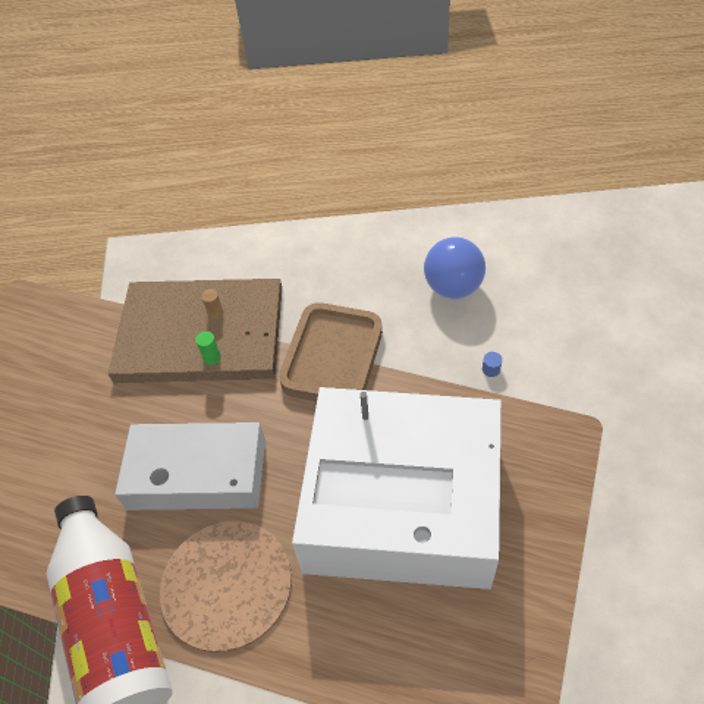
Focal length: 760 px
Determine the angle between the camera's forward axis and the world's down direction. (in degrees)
35 degrees
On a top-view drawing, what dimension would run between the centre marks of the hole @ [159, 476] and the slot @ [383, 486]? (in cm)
18.8 centimetres
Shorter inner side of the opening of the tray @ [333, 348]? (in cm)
6.6 centimetres
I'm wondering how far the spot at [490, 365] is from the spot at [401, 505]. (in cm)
18.4 centimetres
